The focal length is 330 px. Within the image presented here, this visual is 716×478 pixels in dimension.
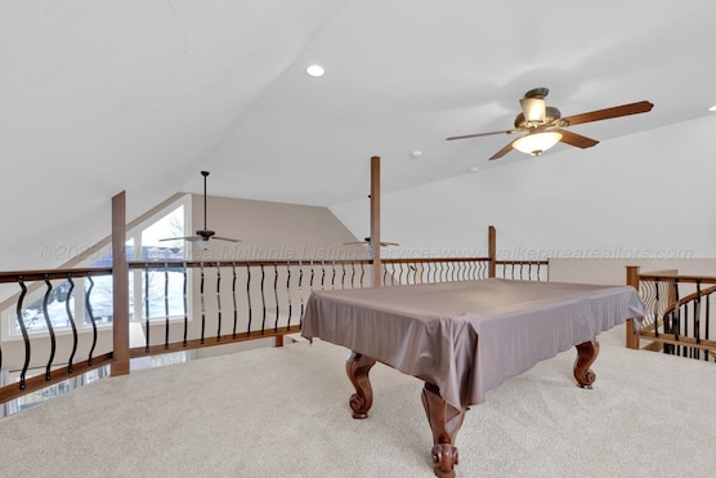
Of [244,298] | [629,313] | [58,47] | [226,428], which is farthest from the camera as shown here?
[244,298]

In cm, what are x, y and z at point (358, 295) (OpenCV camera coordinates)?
(1, 36, 209)

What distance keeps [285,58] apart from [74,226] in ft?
9.40

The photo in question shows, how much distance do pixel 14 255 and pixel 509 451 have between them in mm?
4508

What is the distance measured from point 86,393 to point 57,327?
4.21 meters

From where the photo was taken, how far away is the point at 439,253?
260 inches

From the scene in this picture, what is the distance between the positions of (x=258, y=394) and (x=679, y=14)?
3.48m

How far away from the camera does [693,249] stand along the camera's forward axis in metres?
3.90

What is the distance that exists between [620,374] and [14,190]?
432 centimetres

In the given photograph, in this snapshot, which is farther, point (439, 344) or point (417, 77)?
point (417, 77)

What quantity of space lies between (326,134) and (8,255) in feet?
10.5

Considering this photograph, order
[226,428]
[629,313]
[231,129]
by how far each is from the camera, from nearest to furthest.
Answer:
[226,428] → [629,313] → [231,129]

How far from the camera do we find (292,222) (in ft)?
22.8

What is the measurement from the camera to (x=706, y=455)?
5.02ft

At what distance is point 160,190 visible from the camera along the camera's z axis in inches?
169

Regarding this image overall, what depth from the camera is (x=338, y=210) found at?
732cm

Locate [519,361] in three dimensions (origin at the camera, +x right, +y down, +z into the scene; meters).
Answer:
(0.74, 0.56, 1.48)

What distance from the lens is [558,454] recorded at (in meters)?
1.57

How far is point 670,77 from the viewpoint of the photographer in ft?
8.02

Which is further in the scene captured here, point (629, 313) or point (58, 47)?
point (629, 313)

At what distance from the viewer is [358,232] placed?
7.57 metres

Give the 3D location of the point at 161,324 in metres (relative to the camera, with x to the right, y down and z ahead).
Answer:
(-3.51, 1.54, 5.98)

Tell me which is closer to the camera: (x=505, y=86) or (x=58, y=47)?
(x=58, y=47)
